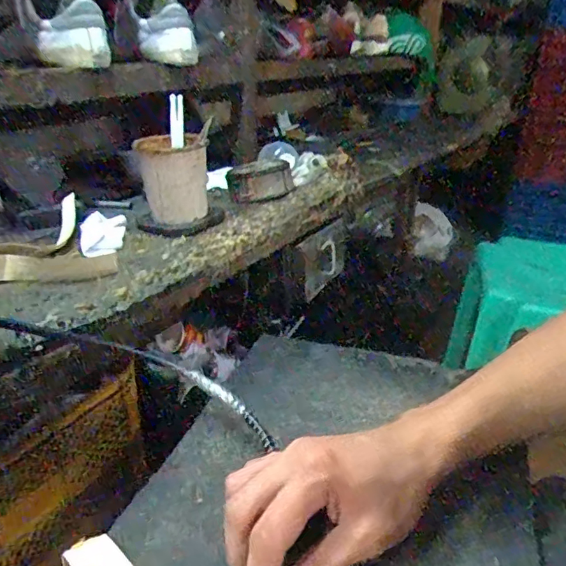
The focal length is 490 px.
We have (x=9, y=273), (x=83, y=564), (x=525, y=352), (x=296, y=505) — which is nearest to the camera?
(x=296, y=505)

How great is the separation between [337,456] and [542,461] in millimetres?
142

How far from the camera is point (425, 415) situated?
341mm

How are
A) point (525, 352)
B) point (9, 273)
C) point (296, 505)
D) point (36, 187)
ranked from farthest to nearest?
point (36, 187) > point (9, 273) > point (525, 352) > point (296, 505)

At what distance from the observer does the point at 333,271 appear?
2.859 feet

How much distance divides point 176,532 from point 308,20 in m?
1.177

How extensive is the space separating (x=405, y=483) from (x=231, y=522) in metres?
0.108

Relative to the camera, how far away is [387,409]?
0.450 meters

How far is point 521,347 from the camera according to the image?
0.376 metres

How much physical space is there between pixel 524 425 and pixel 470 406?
35 millimetres

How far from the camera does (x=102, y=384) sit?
0.457 m

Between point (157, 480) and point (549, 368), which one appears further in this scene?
point (157, 480)

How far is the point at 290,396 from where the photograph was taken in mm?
473

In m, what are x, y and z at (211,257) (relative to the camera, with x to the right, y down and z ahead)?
(-0.085, -0.030, 0.592)

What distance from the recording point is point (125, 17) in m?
0.703

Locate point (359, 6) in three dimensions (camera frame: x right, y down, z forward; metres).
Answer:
(0.209, -0.751, 1.339)

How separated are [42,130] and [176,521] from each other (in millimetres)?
511

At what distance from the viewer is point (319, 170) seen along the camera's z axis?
0.880 m

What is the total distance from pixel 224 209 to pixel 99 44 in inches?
10.92

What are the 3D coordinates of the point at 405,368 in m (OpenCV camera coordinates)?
(0.125, 0.087, 0.502)

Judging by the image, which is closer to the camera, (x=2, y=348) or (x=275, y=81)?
(x=2, y=348)

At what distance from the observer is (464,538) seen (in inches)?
12.69

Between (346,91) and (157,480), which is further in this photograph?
(346,91)
